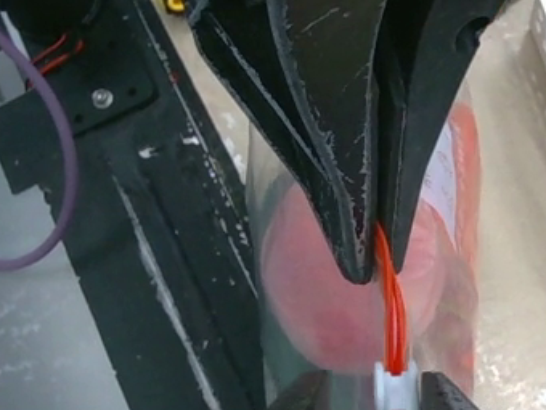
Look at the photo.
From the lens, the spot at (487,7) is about 13 centimeters away.
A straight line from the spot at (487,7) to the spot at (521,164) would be 34 centimeters long.
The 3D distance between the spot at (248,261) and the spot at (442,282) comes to 24 centimeters.
